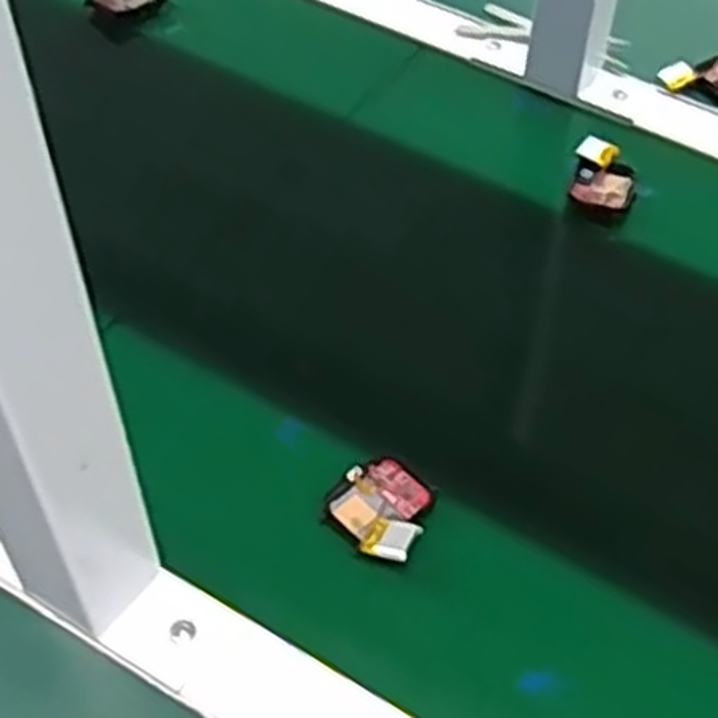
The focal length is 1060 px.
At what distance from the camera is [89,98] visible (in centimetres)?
75.6

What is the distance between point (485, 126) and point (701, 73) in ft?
0.481

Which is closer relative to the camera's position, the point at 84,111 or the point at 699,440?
the point at 84,111

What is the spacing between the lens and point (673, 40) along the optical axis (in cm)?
70.3

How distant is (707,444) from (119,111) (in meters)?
0.560

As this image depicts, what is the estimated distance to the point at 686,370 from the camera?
91.6 cm

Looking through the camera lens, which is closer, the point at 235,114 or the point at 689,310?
the point at 235,114

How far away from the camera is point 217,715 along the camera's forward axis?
41.8 cm

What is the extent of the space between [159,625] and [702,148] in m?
0.416

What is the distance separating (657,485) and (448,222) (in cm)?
30.7

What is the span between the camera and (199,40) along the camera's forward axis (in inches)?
29.91

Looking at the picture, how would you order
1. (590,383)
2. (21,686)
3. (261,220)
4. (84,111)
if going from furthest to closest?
(590,383)
(261,220)
(84,111)
(21,686)

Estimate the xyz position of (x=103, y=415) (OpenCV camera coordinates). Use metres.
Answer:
(-0.085, 0.019, 0.369)

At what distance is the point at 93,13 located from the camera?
742mm

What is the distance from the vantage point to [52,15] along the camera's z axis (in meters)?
0.724

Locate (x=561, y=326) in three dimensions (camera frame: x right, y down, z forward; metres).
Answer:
(0.178, -0.028, 0.916)

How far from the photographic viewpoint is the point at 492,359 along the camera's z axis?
0.927m

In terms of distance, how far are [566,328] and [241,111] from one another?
33.0 cm

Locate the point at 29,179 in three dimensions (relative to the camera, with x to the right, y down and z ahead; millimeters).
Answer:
(-86, -48, 292)

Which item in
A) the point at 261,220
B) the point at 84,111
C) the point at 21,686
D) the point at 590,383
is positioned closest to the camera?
the point at 21,686

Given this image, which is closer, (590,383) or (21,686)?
(21,686)

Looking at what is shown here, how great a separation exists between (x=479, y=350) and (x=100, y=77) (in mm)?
379

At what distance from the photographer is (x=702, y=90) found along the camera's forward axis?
2.235 ft
